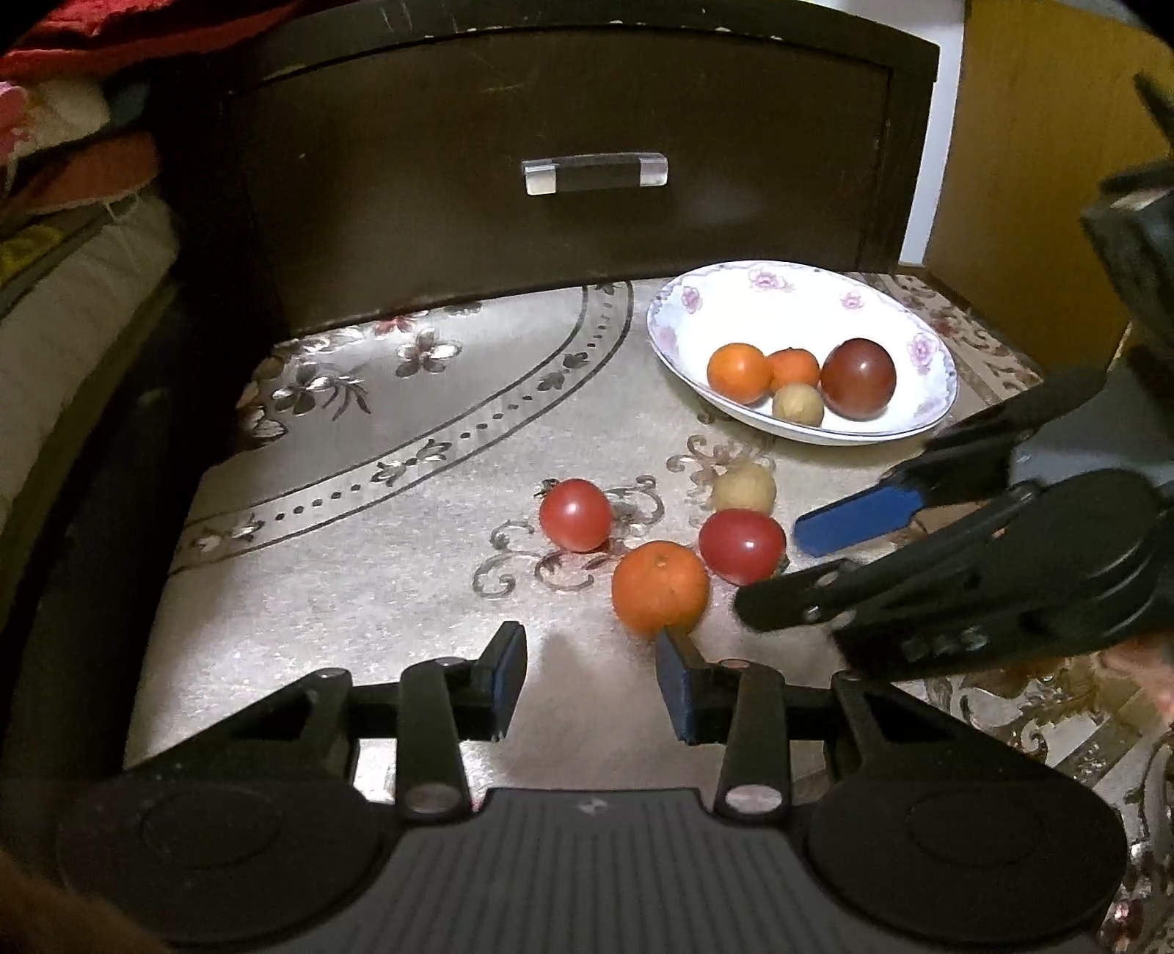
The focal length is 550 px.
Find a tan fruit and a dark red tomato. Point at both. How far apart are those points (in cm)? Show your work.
Tan fruit: pixel (745, 489), depth ≈ 21.6 cm
Dark red tomato: pixel (857, 379), depth ≈ 24.2 cm
Gap in the image plane ≈ 8.9 cm
Depth gap = 24.2 - 21.6 = 2.6 cm
Total distance = sqrt(gap in the image plane^2 + depth gap^2) = sqrt(8.9^2 + 2.6^2) = 9.3 cm
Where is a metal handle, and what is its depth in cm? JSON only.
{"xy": [595, 173], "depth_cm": 28.6}
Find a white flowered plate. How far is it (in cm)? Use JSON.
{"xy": [690, 301], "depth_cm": 31.6}
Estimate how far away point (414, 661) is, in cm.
18.7
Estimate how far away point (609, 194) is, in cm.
31.3
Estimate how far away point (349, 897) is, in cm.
4.0
